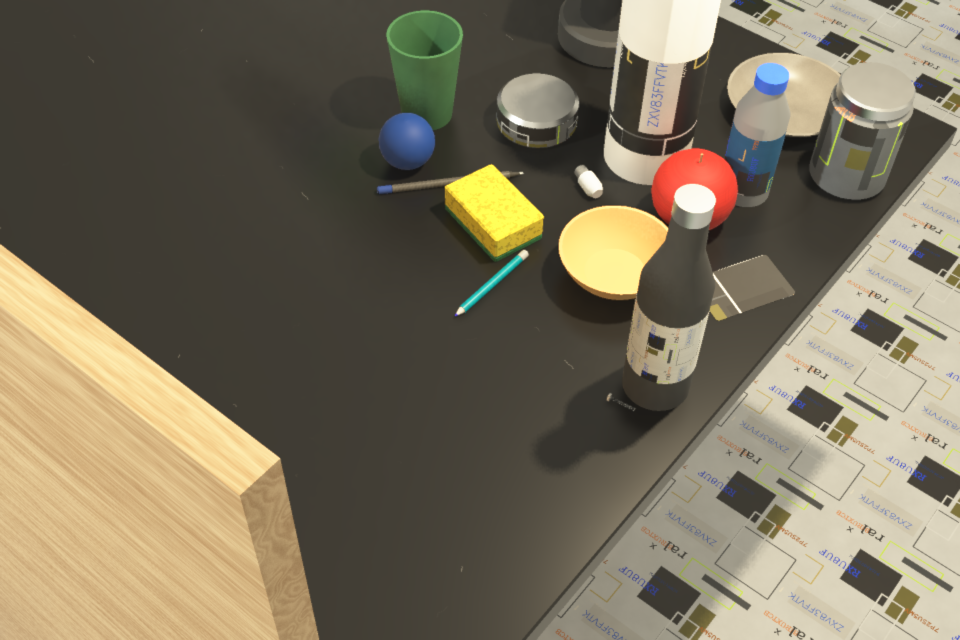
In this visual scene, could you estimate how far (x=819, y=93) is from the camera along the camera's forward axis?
131.1cm

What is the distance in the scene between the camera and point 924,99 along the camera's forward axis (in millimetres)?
2551

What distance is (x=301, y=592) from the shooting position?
20.24 inches

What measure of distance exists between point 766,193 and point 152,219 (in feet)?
1.992

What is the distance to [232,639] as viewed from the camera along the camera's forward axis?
58.3 centimetres

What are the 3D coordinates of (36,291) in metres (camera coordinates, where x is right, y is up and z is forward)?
(-0.178, 0.011, 0.485)

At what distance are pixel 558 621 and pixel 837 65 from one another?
1446 millimetres

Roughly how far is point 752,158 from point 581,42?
0.878 feet

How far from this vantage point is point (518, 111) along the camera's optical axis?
1.244m

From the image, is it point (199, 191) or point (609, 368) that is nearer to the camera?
point (609, 368)

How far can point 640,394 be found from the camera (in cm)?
104.5

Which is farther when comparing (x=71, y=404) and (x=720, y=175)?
(x=720, y=175)

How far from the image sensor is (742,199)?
120.3 centimetres

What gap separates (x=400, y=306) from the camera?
1124mm

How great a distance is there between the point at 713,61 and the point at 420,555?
687 mm

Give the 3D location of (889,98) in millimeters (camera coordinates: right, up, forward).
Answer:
(383, 207, 1135)

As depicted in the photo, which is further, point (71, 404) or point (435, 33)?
point (435, 33)
